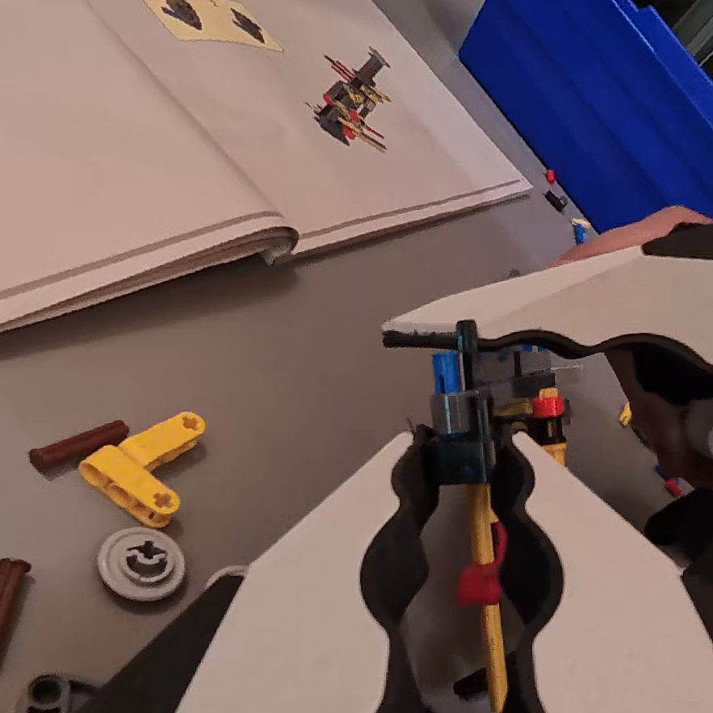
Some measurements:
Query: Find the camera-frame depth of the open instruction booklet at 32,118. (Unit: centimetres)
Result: 23.1
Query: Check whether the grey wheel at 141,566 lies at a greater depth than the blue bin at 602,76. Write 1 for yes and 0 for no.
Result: 0
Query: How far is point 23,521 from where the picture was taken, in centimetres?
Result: 15.4
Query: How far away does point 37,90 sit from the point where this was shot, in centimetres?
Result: 24.0
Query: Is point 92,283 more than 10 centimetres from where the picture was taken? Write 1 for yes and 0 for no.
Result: 1
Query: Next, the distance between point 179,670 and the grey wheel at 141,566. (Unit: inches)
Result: 3.2
